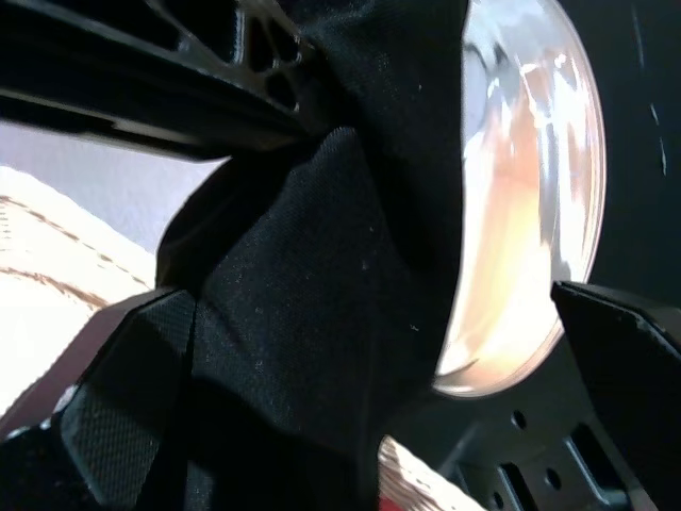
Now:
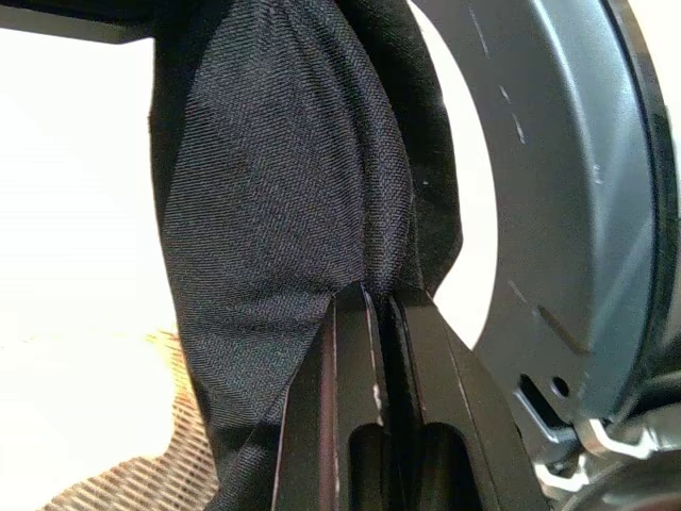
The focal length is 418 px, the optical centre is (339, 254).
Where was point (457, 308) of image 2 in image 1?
[523, 339]
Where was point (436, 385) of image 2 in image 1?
on the gripper
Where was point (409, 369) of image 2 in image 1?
on the gripper
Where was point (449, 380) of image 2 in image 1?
on the gripper
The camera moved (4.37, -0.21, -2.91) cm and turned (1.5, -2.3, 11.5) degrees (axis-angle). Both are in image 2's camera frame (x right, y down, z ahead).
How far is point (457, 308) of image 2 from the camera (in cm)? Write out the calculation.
Same point in image 1: (523, 339)
Lens distortion: small
Corrected for the turn = (523, 339) rotated by (-1.5, 2.3, -11.5) degrees = (559, 311)
Shift in x = 559 − 457 = 102 px
Pixels from centre = 559 − 339 = 220 px
Depth = (focal length × move right − pixels from centre × move ahead) / shift = (418 × 4.37 − 220 × (-2.91)) / 102 = (1826.66 − (-640.2)) / 102 = 2466.86 / 102 = 24.2 cm
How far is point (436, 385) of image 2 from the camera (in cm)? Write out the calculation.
Same point in image 1: it moves with the camera, so can't triangulate
Depth ≈ 7.3 cm
